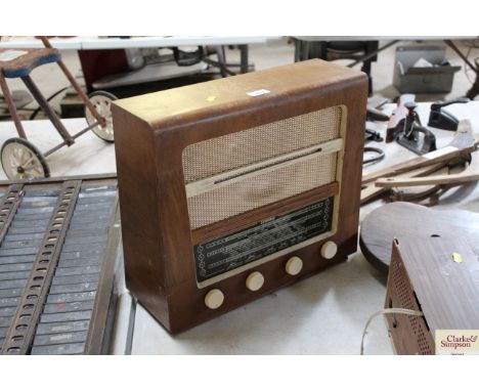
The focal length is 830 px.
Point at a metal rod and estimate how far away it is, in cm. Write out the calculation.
Pixel: (77, 86)
Endpoints: (42, 37), (104, 126)
Apparent size = sqrt((104 - 42)**2 + (126 - 37)**2) = 108 px
Real size ~ 28.9 cm
Distance = focal length * real size / apparent size = 830 * 28.9 / 108 = 222.1 cm
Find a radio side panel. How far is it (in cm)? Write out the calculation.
Pixel: (140, 211)
Endpoints: (128, 113), (157, 317)
Apparent size = sqrt((157 - 128)**2 + (317 - 113)**2) = 206 px
Real size ~ 36.0 cm
Distance = focal length * real size / apparent size = 830 * 36.0 / 206 = 145.0 cm
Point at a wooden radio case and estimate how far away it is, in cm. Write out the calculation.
Pixel: (237, 185)
Endpoints: (127, 284), (364, 75)
Apparent size = sqrt((364 - 127)**2 + (284 - 75)**2) = 316 px
Real size ~ 56.3 cm
Distance = focal length * real size / apparent size = 830 * 56.3 / 316 = 147.9 cm
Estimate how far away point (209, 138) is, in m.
1.390
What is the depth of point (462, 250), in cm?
142.2
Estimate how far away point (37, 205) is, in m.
1.747
